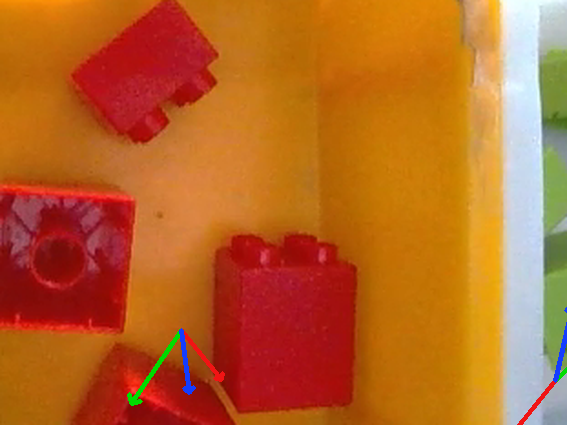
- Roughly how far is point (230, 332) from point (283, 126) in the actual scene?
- Measured point to point, point (230, 332) and point (283, 126) are 0.063 meters apart.
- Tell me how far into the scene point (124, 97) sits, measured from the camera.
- Point (124, 97) appears at a camera distance of 0.169 meters.
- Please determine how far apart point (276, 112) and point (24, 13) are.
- From point (276, 112) to point (24, 13) it is 0.076 meters.
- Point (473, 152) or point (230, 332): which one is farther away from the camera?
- Comparing point (473, 152) with point (230, 332), the object at greater depth is point (230, 332).
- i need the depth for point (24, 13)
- The distance from the camera to point (24, 13) is 0.187 meters.
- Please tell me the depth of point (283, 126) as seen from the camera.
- From the lens, point (283, 126) is about 0.213 meters away.
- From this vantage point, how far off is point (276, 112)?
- Point (276, 112) lies at roughly 0.211 meters from the camera.
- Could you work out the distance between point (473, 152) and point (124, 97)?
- Measured in 3D, the distance from point (473, 152) to point (124, 97) is 0.081 meters.
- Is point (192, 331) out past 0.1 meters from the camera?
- yes
